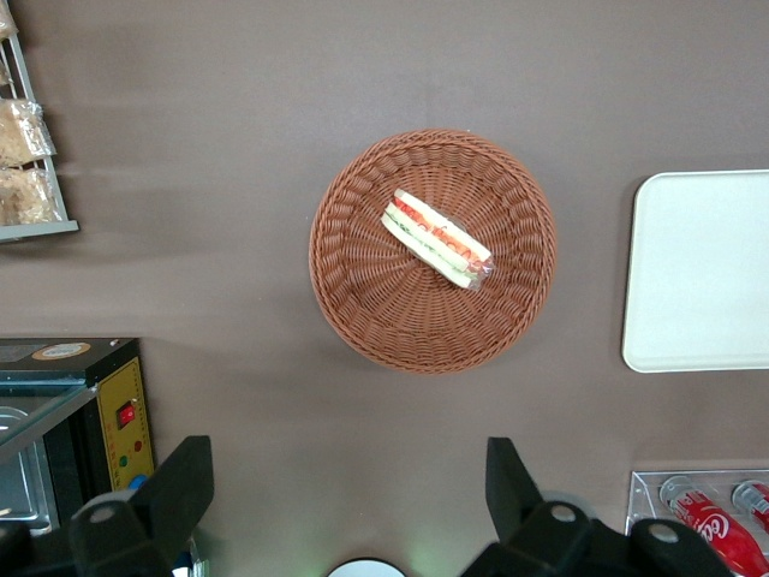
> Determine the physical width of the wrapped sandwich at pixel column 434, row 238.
Best guess: 5.3cm.
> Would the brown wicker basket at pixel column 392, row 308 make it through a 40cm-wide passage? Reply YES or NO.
YES
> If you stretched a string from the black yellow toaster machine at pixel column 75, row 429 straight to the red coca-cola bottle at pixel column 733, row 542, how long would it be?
~80.2cm
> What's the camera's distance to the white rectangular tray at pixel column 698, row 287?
It's 61.3cm away.
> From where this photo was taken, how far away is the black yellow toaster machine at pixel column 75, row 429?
51.4cm.
